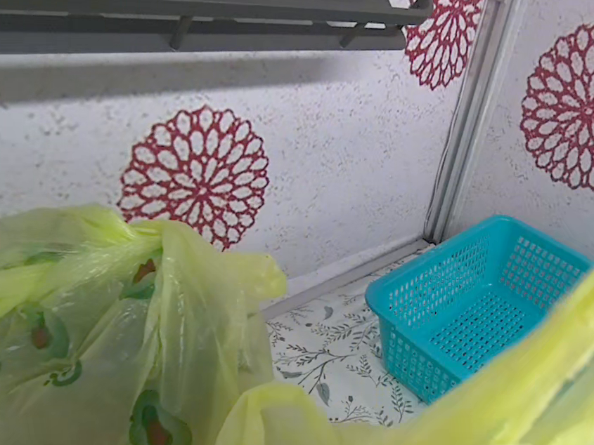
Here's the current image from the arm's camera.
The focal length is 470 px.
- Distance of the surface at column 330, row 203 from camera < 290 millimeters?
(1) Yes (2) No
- 2
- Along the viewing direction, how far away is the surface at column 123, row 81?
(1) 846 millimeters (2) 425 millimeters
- 2
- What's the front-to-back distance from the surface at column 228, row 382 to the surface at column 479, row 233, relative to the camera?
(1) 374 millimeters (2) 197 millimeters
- 1
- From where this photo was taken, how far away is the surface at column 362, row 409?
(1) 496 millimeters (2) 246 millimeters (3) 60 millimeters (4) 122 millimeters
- 1
